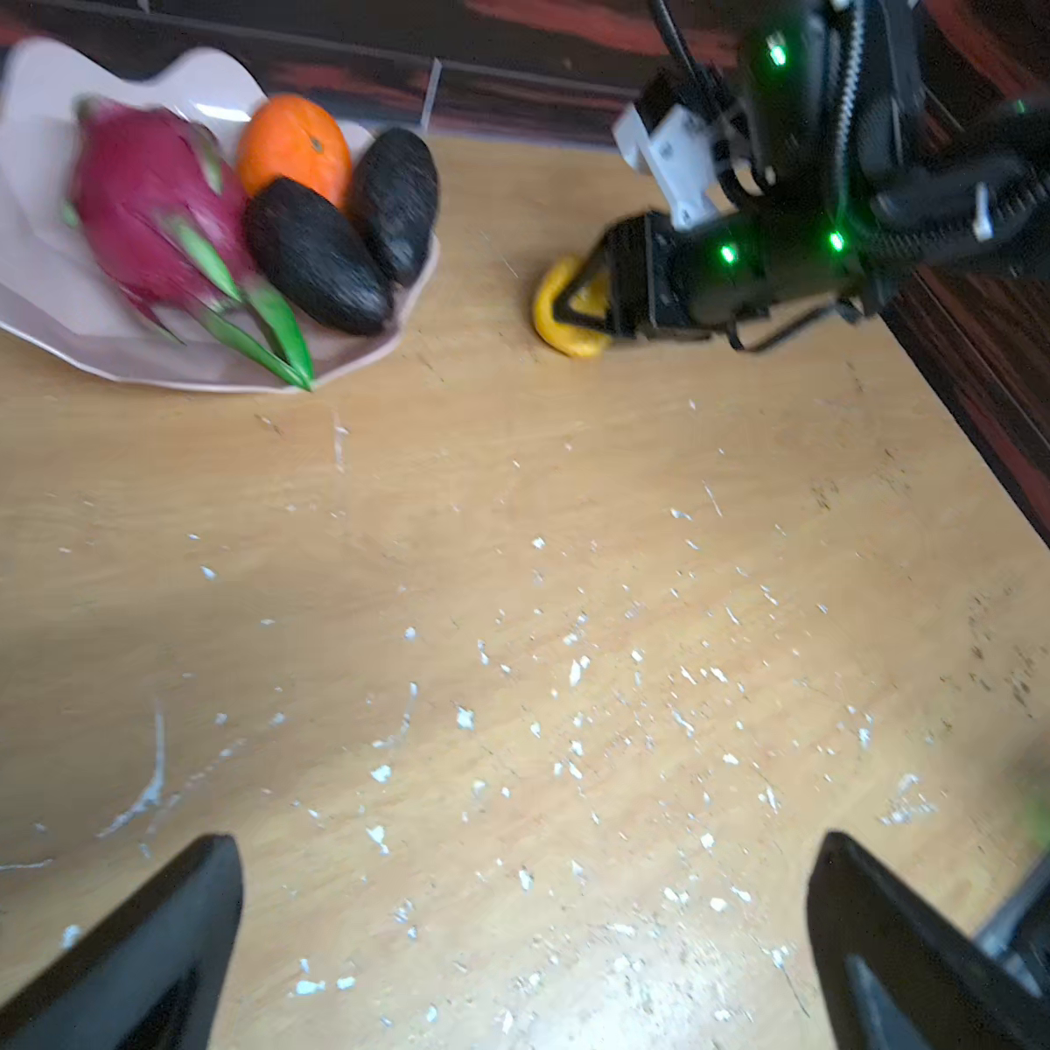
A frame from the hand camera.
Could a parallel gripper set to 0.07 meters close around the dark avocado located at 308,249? Yes
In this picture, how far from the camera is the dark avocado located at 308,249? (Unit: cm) Approximately 29.4 centimeters.
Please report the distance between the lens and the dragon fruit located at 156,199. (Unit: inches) Around 11.0 inches.
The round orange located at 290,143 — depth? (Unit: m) About 0.321 meters from the camera.
